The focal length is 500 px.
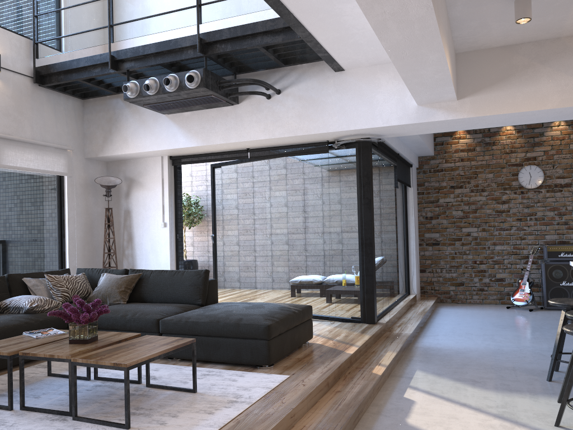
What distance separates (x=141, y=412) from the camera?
2887 millimetres

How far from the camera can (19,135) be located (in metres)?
5.48

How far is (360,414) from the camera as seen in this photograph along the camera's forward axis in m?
3.25

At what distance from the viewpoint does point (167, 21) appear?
196 inches

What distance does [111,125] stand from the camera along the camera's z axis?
6185 mm

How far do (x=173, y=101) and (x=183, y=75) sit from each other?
44 centimetres

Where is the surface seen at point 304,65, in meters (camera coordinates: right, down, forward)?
(0.19, -1.65, 5.22)

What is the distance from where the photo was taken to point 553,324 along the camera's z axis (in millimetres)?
6163

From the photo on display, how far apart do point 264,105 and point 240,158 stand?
0.86 m

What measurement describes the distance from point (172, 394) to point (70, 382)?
2.12 ft

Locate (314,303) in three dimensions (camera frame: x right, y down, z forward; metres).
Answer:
(0.34, 0.97, 5.96)

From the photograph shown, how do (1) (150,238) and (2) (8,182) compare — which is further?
(1) (150,238)

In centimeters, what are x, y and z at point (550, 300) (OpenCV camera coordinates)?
(214, 63, 401)

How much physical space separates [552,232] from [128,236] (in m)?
6.19

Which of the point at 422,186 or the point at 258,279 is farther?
the point at 422,186

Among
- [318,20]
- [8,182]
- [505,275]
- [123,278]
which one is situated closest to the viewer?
[318,20]

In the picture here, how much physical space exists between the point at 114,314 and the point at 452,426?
113 inches

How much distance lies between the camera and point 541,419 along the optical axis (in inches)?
124

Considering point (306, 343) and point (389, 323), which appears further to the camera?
point (389, 323)

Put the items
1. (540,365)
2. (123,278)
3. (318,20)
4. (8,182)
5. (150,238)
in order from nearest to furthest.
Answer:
(318,20)
(540,365)
(123,278)
(8,182)
(150,238)

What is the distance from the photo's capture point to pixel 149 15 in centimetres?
505

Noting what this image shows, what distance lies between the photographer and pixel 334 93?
5093 mm

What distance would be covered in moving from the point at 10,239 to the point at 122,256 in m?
1.47
